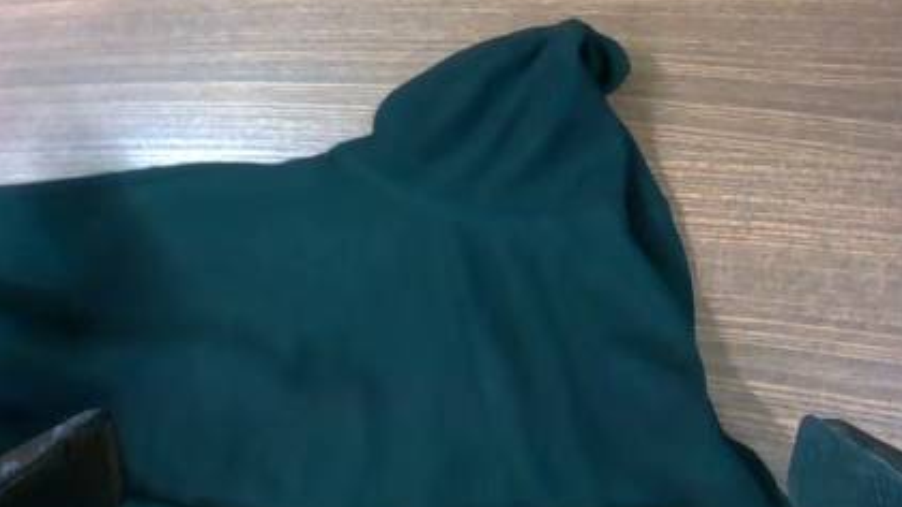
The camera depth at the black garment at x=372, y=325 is 344 mm.
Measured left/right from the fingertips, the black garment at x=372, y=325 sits 50 mm to the left.
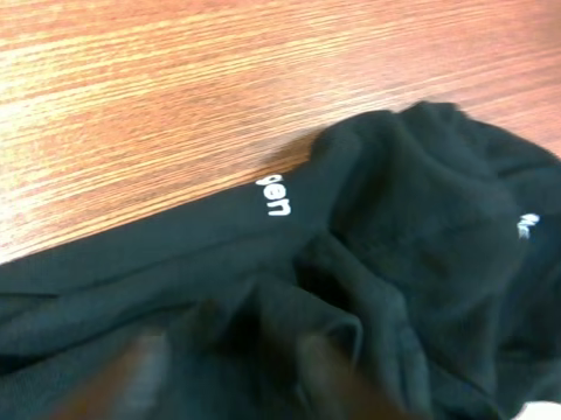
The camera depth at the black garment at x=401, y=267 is 183 mm.
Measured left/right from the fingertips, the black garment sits 81 mm to the right.
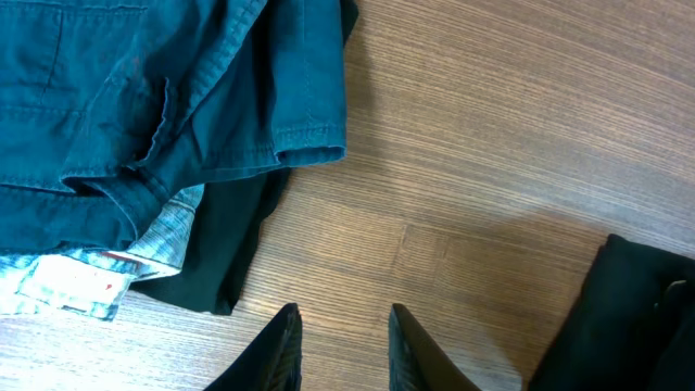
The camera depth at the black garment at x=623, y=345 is 302 mm.
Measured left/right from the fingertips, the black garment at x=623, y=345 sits 240 mm to the right.
